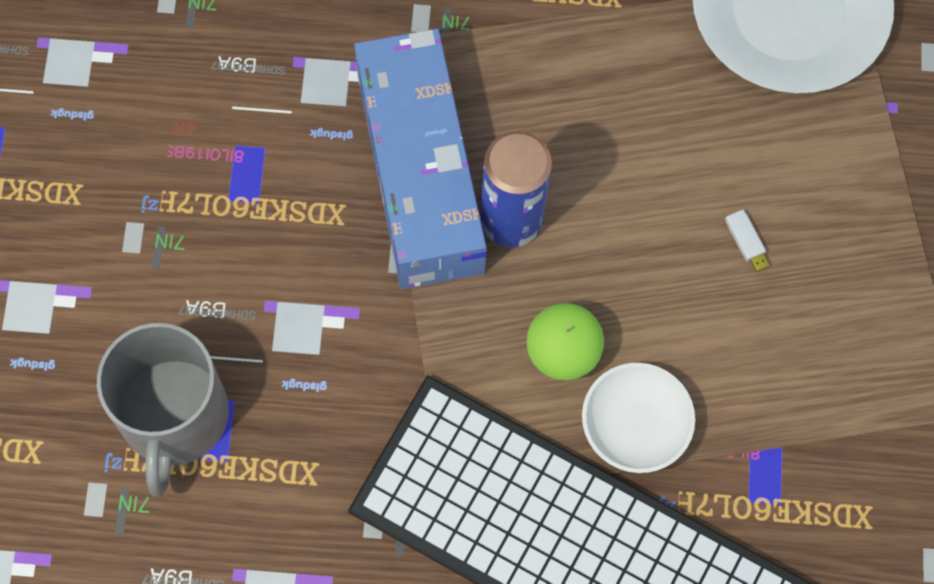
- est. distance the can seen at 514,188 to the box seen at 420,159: 0.1 meters
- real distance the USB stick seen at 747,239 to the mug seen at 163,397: 0.5 meters
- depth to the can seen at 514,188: 1.4 meters
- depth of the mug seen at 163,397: 1.5 meters
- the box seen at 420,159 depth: 1.5 meters
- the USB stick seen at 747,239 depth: 1.5 meters
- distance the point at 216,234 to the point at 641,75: 0.4 meters
